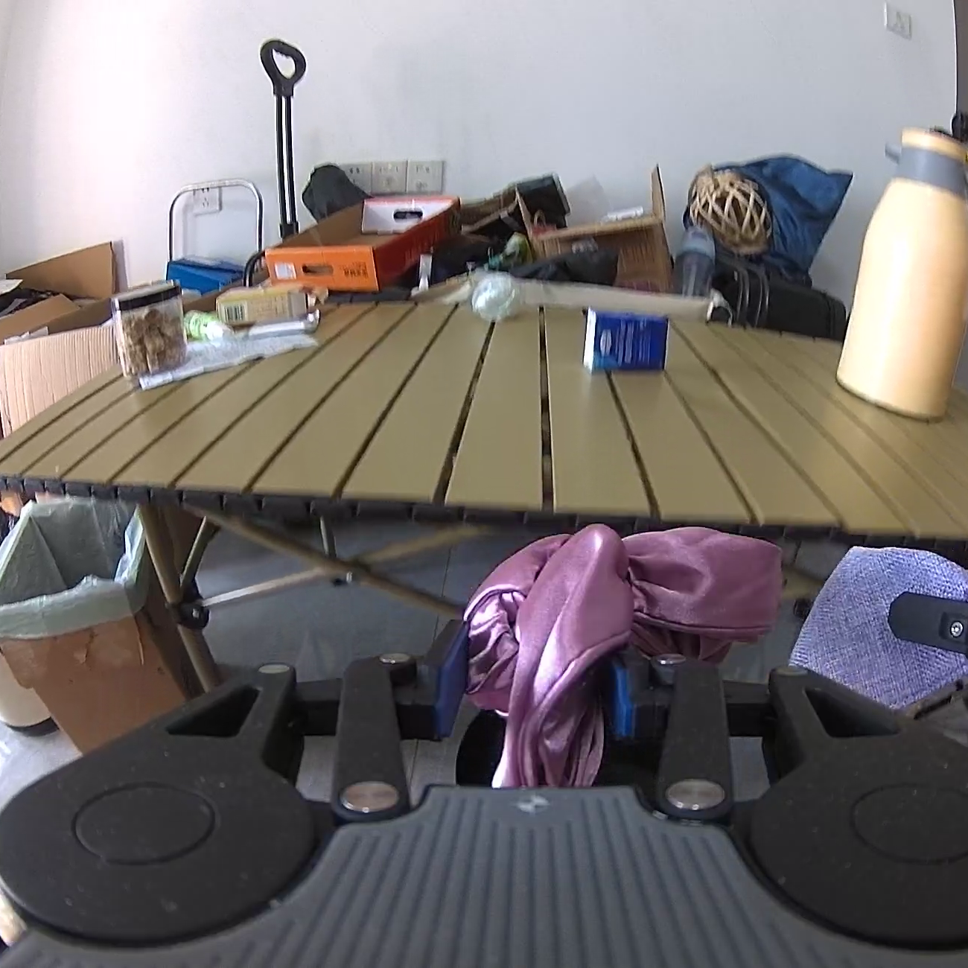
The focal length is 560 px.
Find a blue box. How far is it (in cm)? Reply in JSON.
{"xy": [626, 341], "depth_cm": 50.6}
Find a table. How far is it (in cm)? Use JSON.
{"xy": [405, 418], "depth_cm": 40.4}
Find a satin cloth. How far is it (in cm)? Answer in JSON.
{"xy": [599, 596], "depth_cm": 12.8}
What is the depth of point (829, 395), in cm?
52.9
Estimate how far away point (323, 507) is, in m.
0.30
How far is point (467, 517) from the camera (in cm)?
30.2
